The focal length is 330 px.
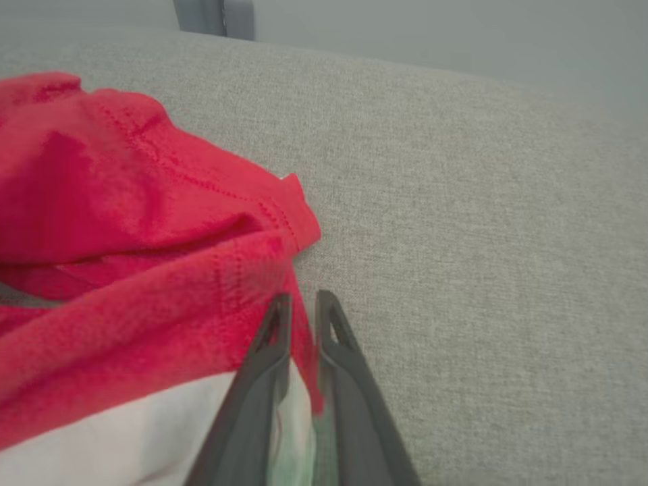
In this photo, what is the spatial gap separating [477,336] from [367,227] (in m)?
0.060

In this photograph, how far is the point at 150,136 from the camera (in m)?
0.109

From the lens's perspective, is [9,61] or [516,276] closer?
[516,276]

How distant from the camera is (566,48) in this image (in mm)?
469

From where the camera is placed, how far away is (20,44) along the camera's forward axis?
17.7 cm

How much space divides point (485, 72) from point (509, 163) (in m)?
0.411

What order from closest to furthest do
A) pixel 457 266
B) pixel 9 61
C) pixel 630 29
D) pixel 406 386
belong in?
pixel 406 386, pixel 457 266, pixel 9 61, pixel 630 29

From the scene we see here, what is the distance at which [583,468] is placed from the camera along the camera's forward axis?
110mm

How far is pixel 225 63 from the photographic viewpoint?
19.3 cm

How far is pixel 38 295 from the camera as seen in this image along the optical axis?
0.343 feet

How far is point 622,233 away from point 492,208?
0.224 feet

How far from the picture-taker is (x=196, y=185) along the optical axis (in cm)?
10.8

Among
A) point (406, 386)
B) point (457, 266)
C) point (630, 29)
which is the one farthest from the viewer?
point (630, 29)

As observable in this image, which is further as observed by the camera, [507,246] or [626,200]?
[626,200]

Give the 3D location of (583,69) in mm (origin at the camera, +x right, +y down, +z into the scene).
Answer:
(356, -238, 491)

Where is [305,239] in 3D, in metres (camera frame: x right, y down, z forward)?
(-0.007, -0.001, 0.122)

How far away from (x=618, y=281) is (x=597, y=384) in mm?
53

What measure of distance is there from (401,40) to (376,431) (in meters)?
0.537

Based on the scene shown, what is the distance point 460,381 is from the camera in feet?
0.384

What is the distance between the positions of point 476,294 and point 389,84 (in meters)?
0.133

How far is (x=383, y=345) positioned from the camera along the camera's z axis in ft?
0.390

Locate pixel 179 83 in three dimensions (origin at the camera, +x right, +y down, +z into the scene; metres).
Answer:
(-0.076, -0.084, 0.175)

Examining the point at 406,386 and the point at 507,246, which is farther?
the point at 507,246
